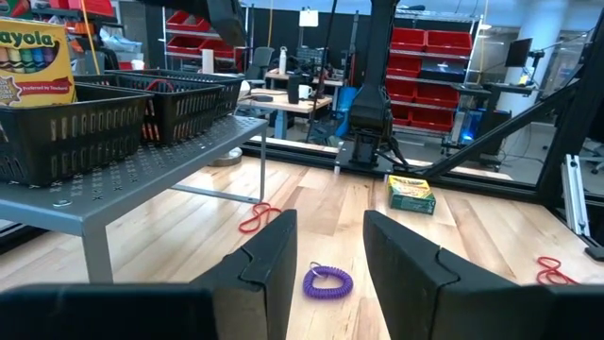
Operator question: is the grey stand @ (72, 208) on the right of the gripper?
No.
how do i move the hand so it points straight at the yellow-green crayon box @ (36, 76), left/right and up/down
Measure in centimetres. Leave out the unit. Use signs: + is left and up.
[+21.2, +4.5]
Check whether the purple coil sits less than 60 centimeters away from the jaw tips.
Yes.
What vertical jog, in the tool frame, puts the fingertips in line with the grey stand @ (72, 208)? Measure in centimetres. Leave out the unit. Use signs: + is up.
-2.4
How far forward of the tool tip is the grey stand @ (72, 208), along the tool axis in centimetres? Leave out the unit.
6.1
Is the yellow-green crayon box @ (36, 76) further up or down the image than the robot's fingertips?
Up.
